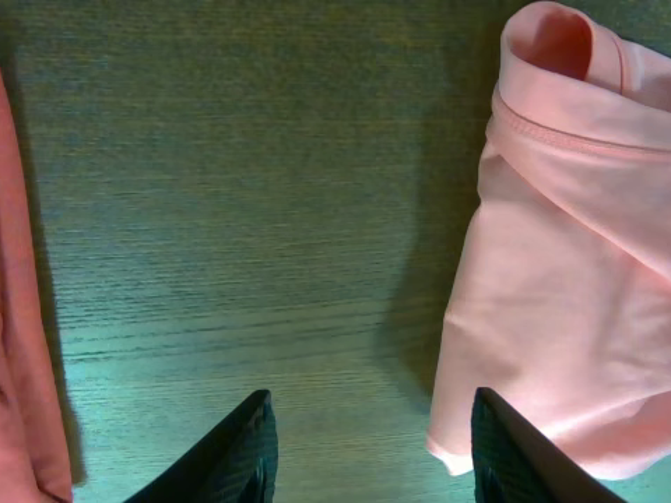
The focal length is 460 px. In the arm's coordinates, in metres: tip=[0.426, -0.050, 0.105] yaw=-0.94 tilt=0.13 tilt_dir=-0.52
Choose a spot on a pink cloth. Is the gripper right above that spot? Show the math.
Pink cloth: at (635, 316)
Where the gripper would land: (346, 228)
Gap right in the picture ≈ 0.106 m
Gap up in the picture ≈ -0.021 m
Picture right, in the arm's axes = (cos(yaw), sin(yaw)) = (cos(-0.94), sin(-0.94)) = (0.590, -0.808)
Picture up, in the arm's axes = (-sin(yaw), cos(yaw)) = (0.808, 0.590)
Move = gap right × picture right + gap up × picture up = 0.106 × (0.590, -0.808) + (-0.021) × (0.808, 0.590) = (0.046, -0.098) m
New position = tip + move = (0.426, -0.050) + (0.046, -0.098) = (0.472, -0.148) m
Distance to move = √(0.046² + (-0.098)²) = 0.108 m
Lined up (within 0.02 m)? 0.108 ≥ 0.02, so no
